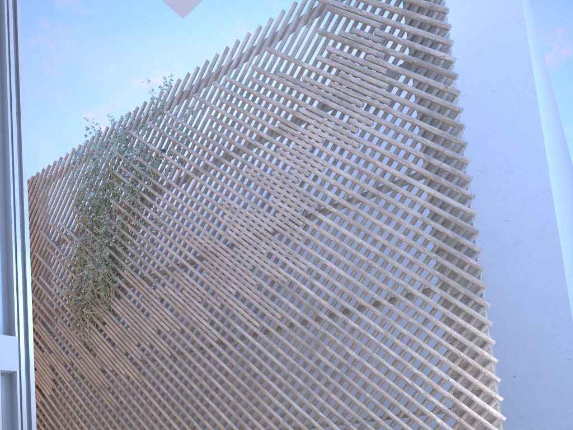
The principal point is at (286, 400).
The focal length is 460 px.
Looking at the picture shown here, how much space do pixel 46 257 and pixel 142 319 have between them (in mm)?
1874

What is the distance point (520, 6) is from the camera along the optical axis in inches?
140

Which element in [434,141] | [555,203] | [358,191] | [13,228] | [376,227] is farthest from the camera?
[376,227]

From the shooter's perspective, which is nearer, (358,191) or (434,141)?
(434,141)

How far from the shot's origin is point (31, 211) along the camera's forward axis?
536 cm

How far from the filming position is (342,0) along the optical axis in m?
3.36

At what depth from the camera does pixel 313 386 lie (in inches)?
131

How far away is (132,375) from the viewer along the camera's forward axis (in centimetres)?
425

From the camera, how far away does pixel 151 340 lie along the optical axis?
4.14 metres

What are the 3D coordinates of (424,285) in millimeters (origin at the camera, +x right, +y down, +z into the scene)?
(872, -726, 2910)

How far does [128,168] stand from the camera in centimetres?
439

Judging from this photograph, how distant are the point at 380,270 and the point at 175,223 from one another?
2.08 m

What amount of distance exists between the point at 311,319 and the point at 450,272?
973 millimetres

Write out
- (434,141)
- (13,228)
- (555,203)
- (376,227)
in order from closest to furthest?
(13,228)
(434,141)
(555,203)
(376,227)

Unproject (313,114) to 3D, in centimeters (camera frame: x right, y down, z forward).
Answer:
(19, -208, 336)

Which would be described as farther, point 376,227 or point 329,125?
point 376,227

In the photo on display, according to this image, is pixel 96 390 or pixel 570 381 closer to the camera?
pixel 570 381

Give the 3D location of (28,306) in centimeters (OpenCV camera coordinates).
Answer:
(-125, -45, 222)

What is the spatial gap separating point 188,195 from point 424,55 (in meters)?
2.05

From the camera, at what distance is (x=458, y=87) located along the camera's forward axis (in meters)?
3.84

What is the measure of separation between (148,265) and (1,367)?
2.36 metres

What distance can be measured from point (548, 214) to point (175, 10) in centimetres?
309

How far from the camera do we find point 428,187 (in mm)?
2902
